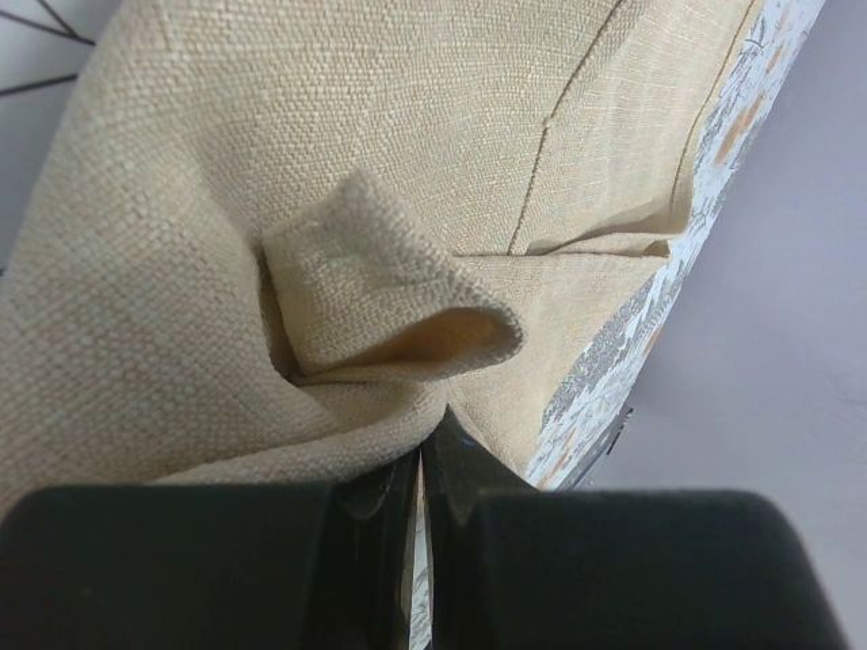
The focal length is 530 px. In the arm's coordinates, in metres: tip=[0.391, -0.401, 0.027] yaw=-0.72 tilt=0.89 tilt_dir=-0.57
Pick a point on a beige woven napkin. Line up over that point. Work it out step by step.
Beige woven napkin: at (320, 222)
Spot straight below the gripper: (406, 386)
Error right in the image ≈ -0.027 m
Error up in the image ≈ 0.071 m
Image right, in the arm's axes = (cos(yaw), sin(yaw)) = (cos(-0.72), sin(-0.72)) = (0.752, -0.659)
Image up, in the arm's axes = (-sin(yaw), cos(yaw)) = (0.659, 0.752)
Move = error right × image right + error up × image up = -0.027 × (0.752, -0.659) + 0.071 × (0.659, 0.752) = (0.026, 0.071) m
Goal = tip + move = (0.391, -0.401) + (0.026, 0.071) = (0.417, -0.330) m
Distance to move = √(0.026² + 0.071²) = 0.076 m
Lined up before the move (within 0.02 m)? 0.076 ≥ 0.02, so no
